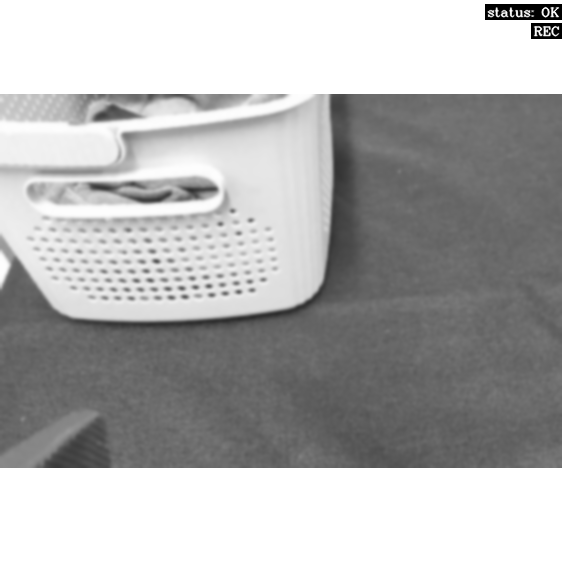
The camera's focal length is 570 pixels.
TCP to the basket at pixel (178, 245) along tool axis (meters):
0.283
